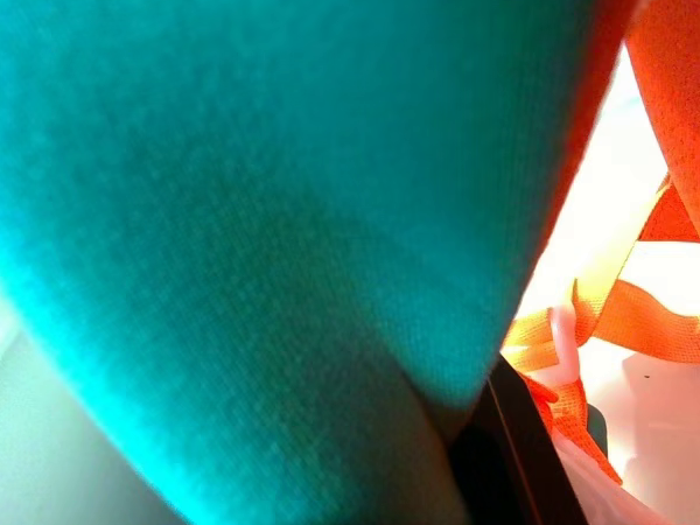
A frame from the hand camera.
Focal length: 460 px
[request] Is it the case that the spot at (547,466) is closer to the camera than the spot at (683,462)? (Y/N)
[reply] Y.
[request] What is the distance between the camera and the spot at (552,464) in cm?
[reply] ~6.2 centimeters.
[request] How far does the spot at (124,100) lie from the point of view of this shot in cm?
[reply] ~4.4 centimeters.
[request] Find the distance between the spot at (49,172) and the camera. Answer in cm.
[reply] ~4.4 centimeters.
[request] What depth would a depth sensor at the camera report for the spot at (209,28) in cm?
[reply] ~4.4 centimeters.
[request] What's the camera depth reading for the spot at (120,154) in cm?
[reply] ~4.5 centimeters.
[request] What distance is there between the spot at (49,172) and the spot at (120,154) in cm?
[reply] ~0.7 centimeters.
